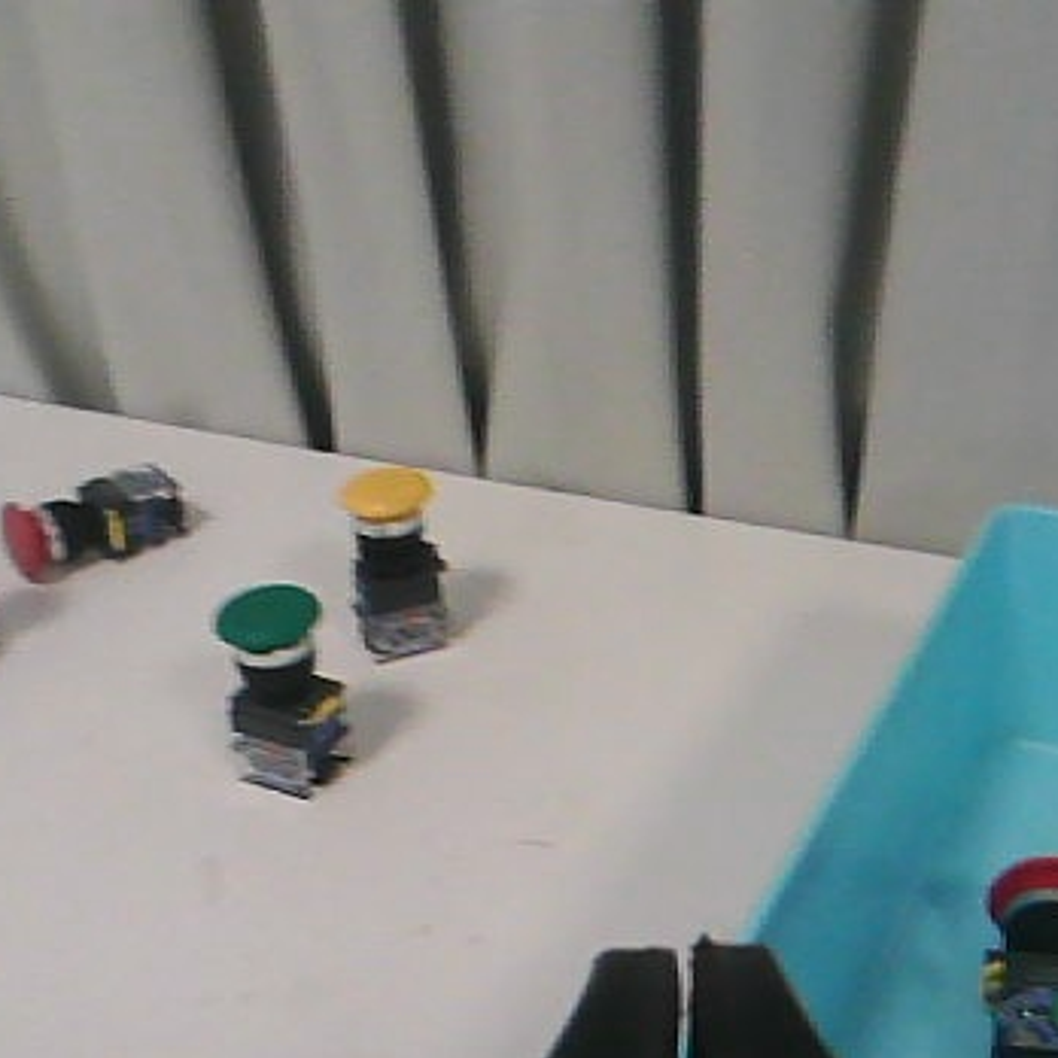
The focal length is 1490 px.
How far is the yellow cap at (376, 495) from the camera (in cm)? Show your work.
Real span ≈ 3.8 cm
Edges: (342, 495), (433, 495)
Span in pixels = 433 - 342 = 91 px
Distance from the camera = focal length * real span / span in pixels = 1490 * 3.8 / 91 = 62.2 cm
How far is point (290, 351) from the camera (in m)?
0.82
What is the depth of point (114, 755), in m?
0.61
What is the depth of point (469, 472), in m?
0.81
